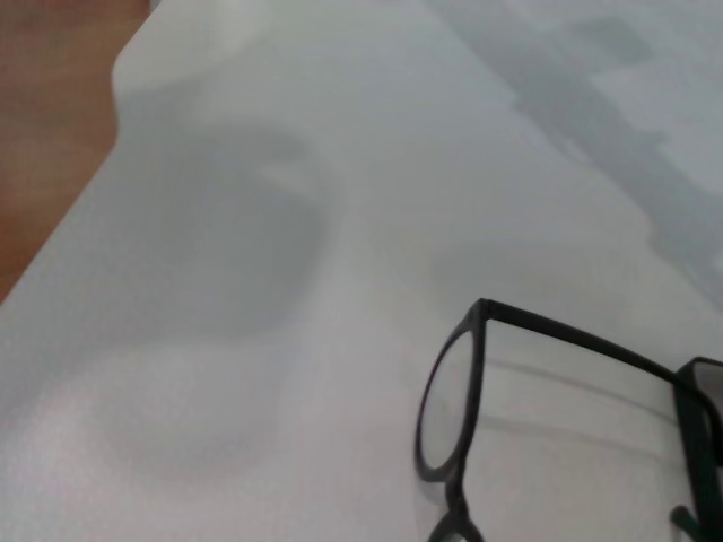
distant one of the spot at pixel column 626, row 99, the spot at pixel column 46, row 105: The spot at pixel column 46, row 105.
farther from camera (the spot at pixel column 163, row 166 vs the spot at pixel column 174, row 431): The spot at pixel column 163, row 166.
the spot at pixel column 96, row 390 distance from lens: 25 cm.
